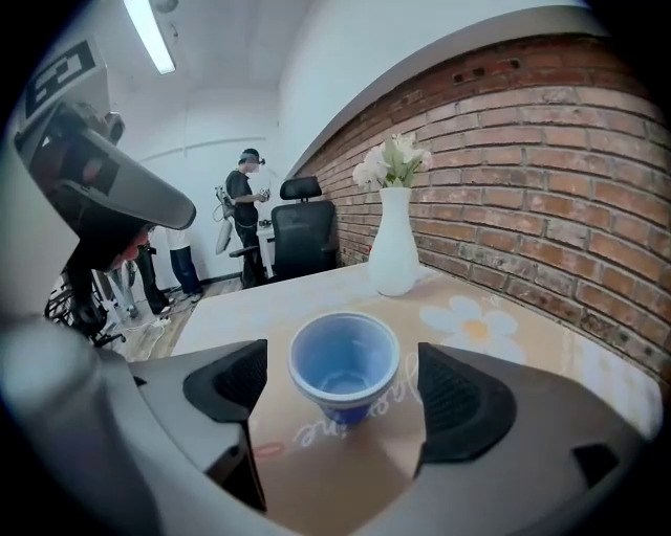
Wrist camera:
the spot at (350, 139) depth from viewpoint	81 cm
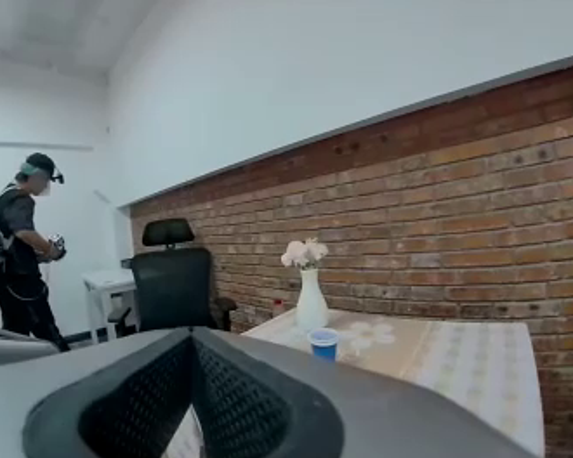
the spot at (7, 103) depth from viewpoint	145 cm
